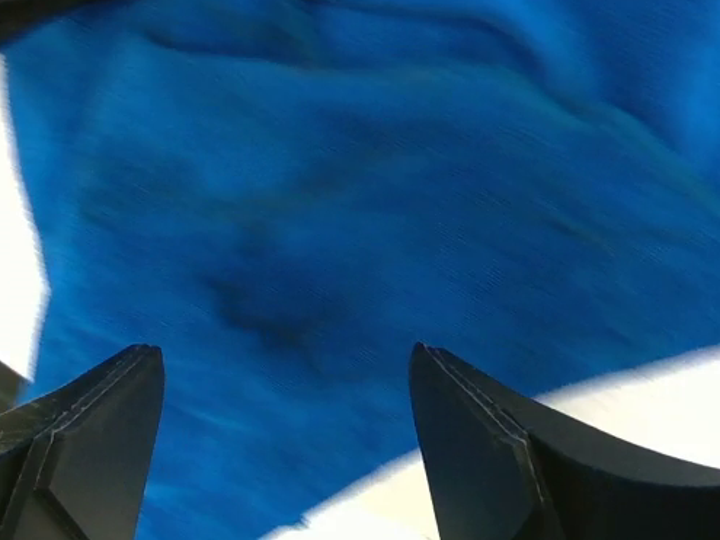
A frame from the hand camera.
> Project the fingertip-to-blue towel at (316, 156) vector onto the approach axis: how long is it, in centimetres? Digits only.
3.9
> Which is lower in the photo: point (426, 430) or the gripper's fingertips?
point (426, 430)
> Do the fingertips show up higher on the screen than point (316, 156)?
no
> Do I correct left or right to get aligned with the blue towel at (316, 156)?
right
